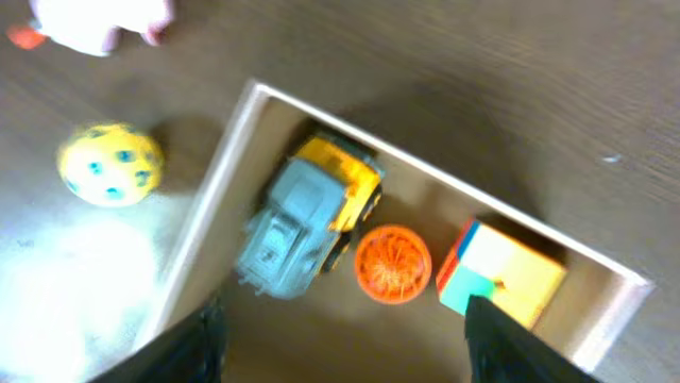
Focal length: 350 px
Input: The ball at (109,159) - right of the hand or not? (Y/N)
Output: N
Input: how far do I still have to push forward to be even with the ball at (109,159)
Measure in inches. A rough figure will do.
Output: 7 inches
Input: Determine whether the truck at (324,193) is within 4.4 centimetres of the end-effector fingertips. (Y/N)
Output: N
